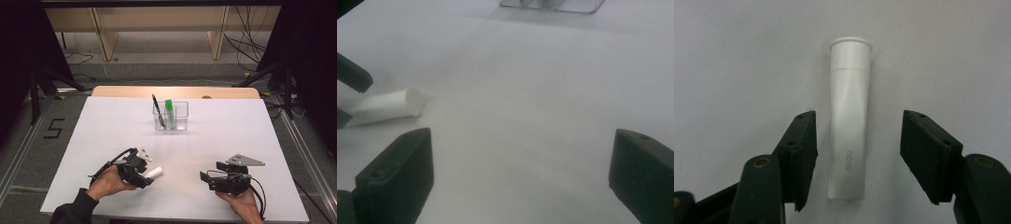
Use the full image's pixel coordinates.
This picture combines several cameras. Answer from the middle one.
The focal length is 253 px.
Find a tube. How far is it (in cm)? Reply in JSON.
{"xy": [387, 107], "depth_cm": 22.9}
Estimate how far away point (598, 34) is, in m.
0.238
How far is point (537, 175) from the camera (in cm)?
17.0
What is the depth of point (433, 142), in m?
0.215
